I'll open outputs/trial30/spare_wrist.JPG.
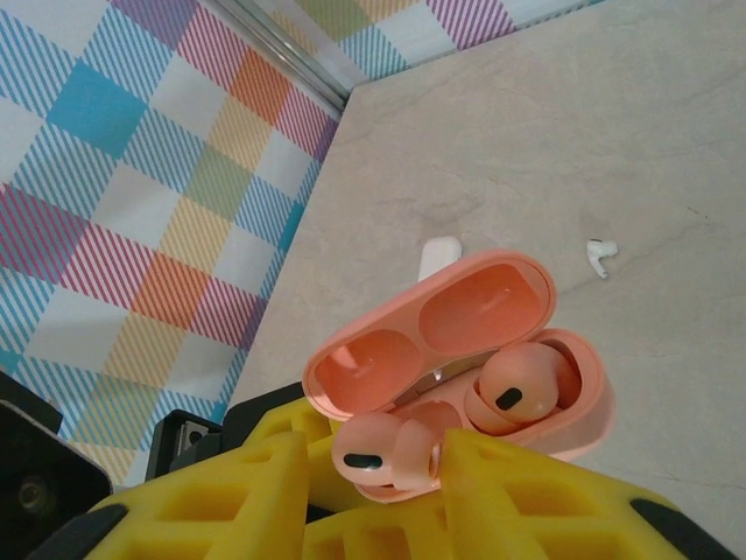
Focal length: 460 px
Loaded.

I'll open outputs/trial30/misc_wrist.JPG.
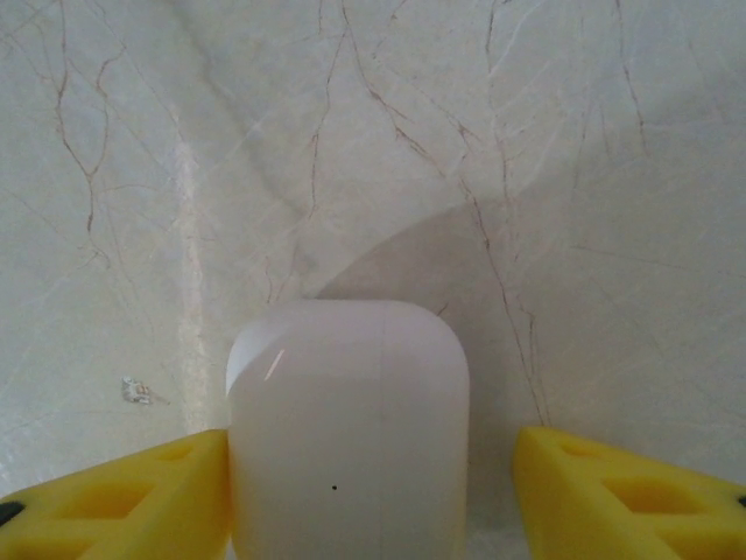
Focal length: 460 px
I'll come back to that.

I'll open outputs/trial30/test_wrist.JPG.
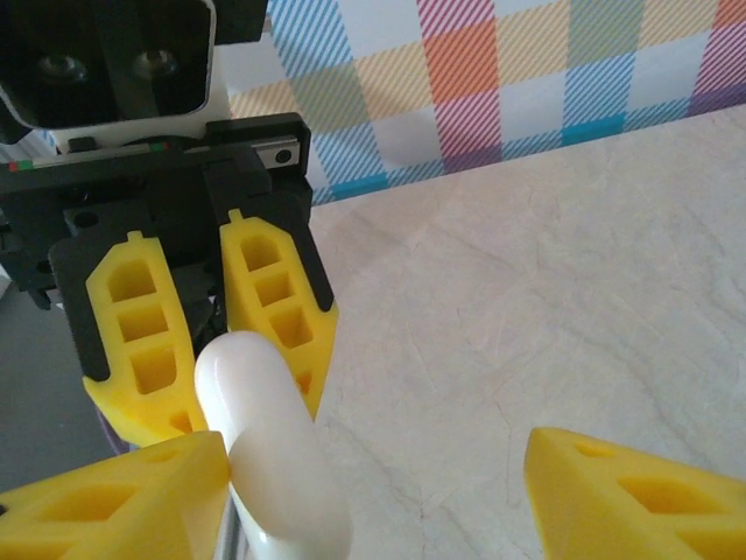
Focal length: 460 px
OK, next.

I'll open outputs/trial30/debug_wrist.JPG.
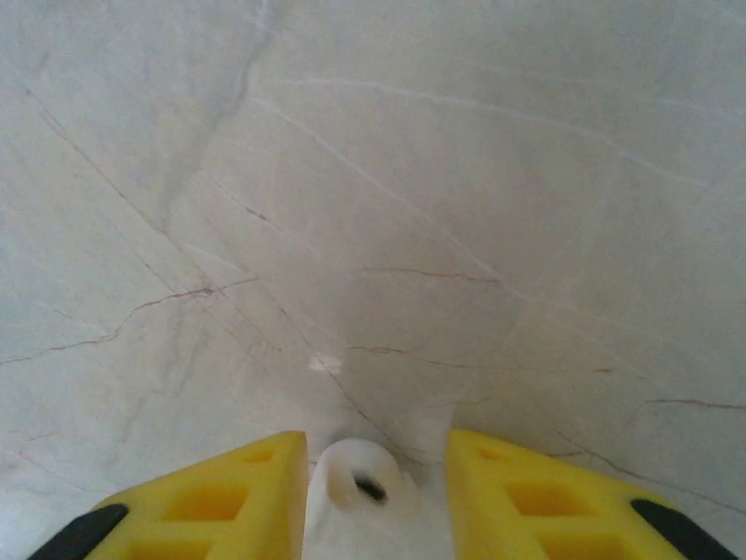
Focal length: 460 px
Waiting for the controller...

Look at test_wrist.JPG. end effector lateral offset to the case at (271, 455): left 0.8 inches
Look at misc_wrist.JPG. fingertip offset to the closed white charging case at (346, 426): left 0.2 inches; up 0.7 inches; back 0.4 inches
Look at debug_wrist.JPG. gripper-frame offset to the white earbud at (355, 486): left 0.2 inches; down 0.4 inches; forward 0.0 inches
